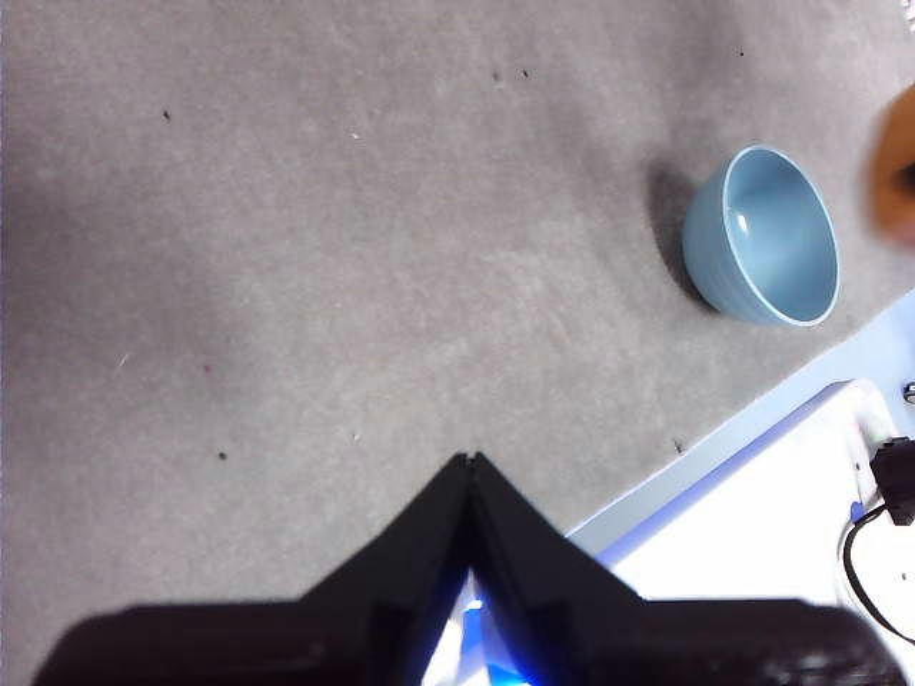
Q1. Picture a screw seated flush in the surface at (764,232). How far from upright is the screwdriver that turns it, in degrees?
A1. 75

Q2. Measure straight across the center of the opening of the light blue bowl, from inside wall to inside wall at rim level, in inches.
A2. 4.6

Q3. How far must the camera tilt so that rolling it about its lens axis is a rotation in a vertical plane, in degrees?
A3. 57

